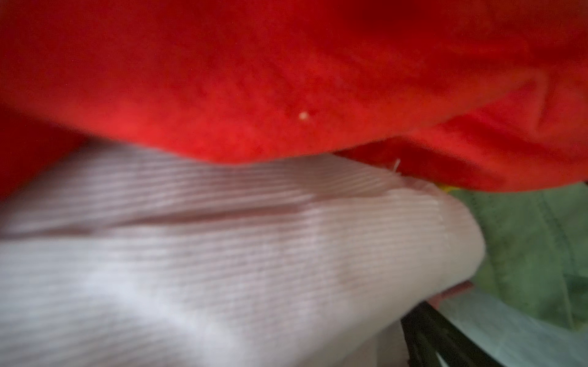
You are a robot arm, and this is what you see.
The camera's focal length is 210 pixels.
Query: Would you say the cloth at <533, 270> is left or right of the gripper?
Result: Should be right.
